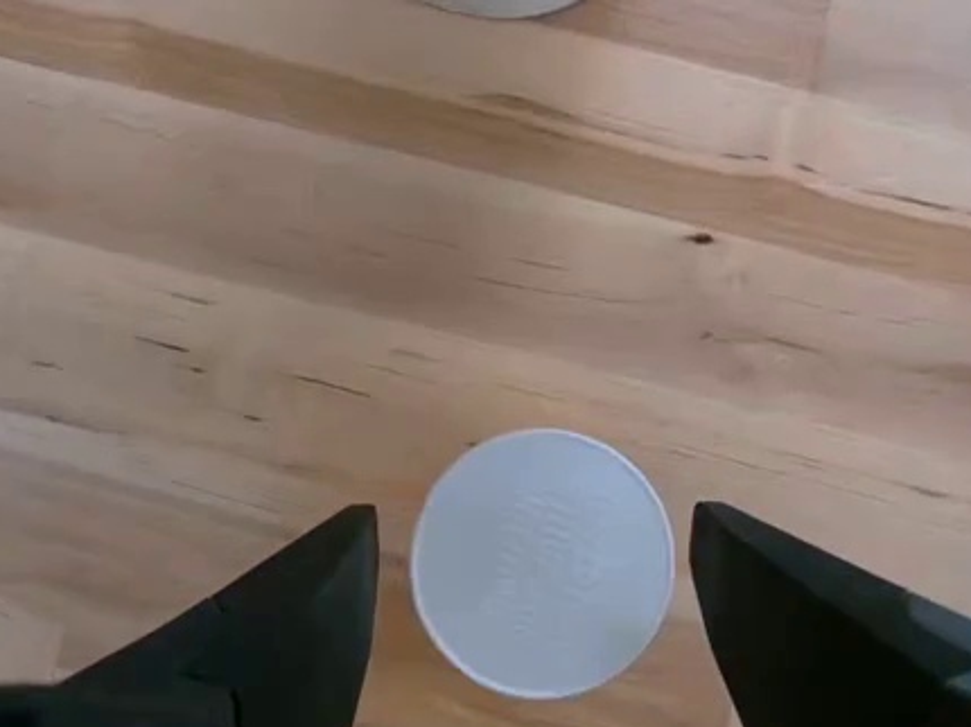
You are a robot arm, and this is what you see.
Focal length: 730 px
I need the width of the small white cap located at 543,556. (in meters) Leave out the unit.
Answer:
0.043
